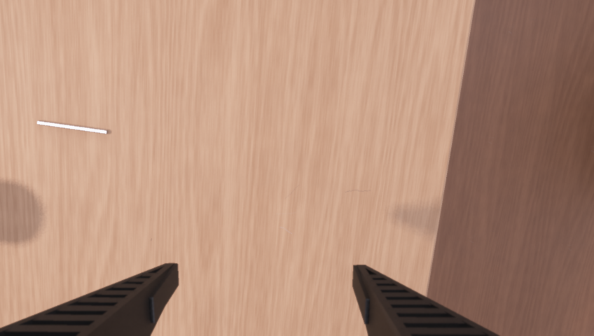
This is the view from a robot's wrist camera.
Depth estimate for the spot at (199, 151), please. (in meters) 0.238 meters
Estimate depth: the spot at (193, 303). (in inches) 10.1 inches
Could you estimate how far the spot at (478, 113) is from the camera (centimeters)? 107.8 centimeters
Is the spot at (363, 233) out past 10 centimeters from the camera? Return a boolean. true
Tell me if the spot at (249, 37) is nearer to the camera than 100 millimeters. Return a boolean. false
